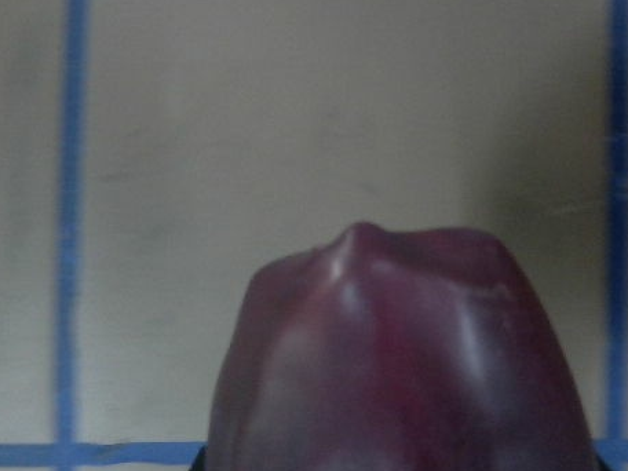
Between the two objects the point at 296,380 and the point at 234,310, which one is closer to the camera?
the point at 296,380

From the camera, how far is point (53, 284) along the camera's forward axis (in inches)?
11.14

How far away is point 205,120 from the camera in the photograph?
0.280m

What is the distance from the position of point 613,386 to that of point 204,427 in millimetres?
177

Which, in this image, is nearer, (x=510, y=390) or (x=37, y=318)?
(x=510, y=390)

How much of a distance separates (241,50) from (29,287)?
5.43 inches

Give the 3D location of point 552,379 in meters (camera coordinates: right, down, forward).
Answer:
(0.062, 0.037, 0.163)

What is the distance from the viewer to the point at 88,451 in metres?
0.281

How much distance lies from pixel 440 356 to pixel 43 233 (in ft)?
0.669

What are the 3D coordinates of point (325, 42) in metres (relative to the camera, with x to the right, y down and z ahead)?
(0.005, -0.084, 0.278)

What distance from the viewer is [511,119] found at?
0.273 meters

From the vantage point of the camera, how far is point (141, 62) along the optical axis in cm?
28.2

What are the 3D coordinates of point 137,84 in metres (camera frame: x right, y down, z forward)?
(-0.077, -0.065, 0.282)

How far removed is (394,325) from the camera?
144 mm

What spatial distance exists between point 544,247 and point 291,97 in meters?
0.127

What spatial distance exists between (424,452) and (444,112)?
17.5 centimetres

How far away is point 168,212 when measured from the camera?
0.920ft

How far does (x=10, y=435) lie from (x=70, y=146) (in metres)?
0.128

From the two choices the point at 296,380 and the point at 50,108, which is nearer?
the point at 296,380

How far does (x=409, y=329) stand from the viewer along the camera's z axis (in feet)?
0.472

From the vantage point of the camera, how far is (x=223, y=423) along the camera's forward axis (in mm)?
143
